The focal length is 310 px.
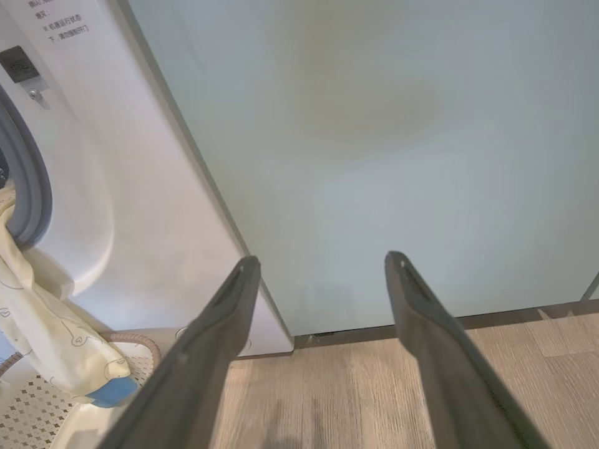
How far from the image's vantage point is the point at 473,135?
0.231 meters

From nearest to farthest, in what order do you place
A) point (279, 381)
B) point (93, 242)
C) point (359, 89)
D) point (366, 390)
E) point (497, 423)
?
1. point (497, 423)
2. point (359, 89)
3. point (93, 242)
4. point (366, 390)
5. point (279, 381)

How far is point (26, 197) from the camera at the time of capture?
0.313 meters

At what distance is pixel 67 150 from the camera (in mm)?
275

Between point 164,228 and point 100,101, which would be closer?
point 100,101

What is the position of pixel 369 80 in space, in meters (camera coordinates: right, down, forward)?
(0.048, -0.100, 0.208)

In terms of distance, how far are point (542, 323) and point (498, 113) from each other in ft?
1.408

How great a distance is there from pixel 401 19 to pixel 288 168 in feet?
0.434

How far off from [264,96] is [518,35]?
0.175 metres

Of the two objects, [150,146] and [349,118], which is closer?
[349,118]

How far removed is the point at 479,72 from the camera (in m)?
0.200

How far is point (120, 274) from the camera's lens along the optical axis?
36.3 cm

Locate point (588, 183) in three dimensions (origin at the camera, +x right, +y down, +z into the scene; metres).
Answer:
(0.271, -0.039, 0.257)

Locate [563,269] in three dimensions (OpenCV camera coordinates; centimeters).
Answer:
(32.4, 5.6, 34.1)

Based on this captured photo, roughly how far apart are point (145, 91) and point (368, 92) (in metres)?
0.158

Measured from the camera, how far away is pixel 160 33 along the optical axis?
0.194 metres

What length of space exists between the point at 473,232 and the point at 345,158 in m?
0.164

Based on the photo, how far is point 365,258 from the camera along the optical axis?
0.333 meters

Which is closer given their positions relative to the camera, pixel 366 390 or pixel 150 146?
pixel 150 146

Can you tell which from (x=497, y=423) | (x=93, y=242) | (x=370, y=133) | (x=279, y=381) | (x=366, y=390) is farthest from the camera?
(x=279, y=381)

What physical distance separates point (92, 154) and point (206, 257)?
140 millimetres

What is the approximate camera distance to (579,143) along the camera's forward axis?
0.231 meters

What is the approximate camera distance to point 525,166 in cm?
24.8
